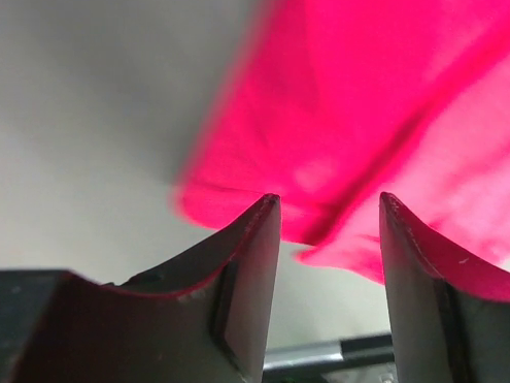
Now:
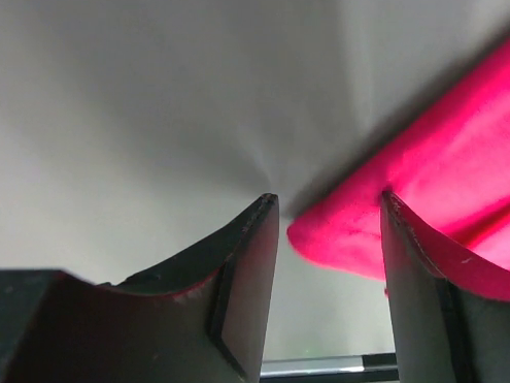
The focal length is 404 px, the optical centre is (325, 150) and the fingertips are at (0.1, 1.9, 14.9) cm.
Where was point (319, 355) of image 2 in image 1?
[294, 343]
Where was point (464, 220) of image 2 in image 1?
[344, 176]
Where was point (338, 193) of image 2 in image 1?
[206, 147]
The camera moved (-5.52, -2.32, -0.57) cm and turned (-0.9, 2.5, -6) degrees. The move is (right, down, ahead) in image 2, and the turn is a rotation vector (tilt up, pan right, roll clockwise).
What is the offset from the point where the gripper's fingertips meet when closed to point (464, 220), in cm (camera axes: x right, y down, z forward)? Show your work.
Match in image 1: (344, 176)
Lens distortion: small
With the camera's turn undone = (344, 176) rotated by (0.9, -2.5, 6) degrees = (324, 171)
Disparity in x = 324 - 464 = -140 px
Pixels from centre = 324 - 325 = -1 px
Depth = (focal length · move right - pixels from centre · move ahead) / disparity = (404 · (-5.52) - (-1) · (-0.57)) / (-140) = (-2230.08 - 0.57) / (-140) = -2230.65 / (-140) = 15.9 cm
Right of the camera = (x - centre x) · depth / focal length = (464 - 325) · 15.9 / 404 = 5.5 cm
Down from the camera = (y - centre y) · depth / focal length = (220 - 150) · 15.9 / 404 = 2.8 cm
Offset = (right, down, depth) - fingertips = (5.5, 2.8, 15.9) - (0.1, 1.9, 14.9) = (5.4, 0.9, 1.0) cm
Between the fingers? no
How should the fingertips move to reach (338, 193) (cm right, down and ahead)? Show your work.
Match in image 1: (206, 147)
Lens distortion: small
With the camera's turn undone = (206, 147) rotated by (0.9, -2.5, 6) degrees = (188, 127)
Disparity in x = 188 - 338 = -150 px
Pixels from centre = 188 - 325 = -137 px
Depth = (focal length · move right - pixels from centre · move ahead) / disparity = (404 · (-5.52) - (-137) · (-0.57)) / (-150) = (-2230.08 - 78.09) / (-150) = -2308.17 / (-150) = 15.4 cm
Right of the camera = (x - centre x) · depth / focal length = (338 - 325) · 15.4 / 404 = 0.5 cm
Down from the camera = (y - centre y) · depth / focal length = (193 - 150) · 15.4 / 404 = 1.6 cm
Offset = (right, down, depth) - fingertips = (0.5, 1.6, 15.4) - (0.1, 1.9, 14.9) = (0.4, -0.3, 0.5) cm
Between the fingers? maybe
